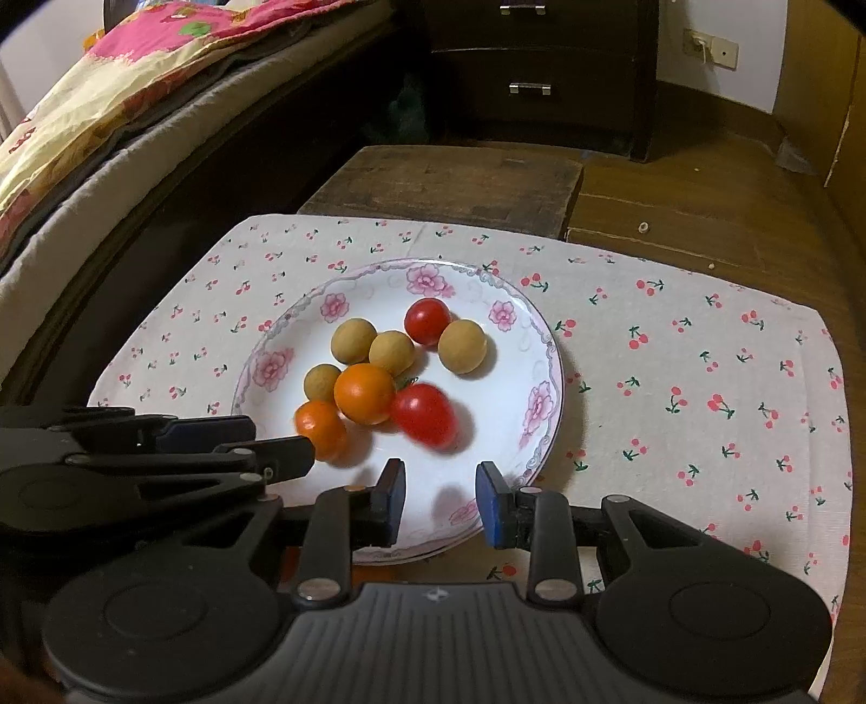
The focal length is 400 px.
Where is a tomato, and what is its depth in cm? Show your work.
Pixel: (424, 415)
Opposite edges: (398, 392), (456, 438)
Apparent size = √((456 - 398)² + (438 - 392)²) = 74 px
Physical size ≈ 3.7 cm
Distance from the camera = focal length × physical size / apparent size = 400 × 3.7 / 74 = 20.0 cm
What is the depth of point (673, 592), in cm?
5.0
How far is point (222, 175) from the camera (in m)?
0.419
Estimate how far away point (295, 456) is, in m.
0.168
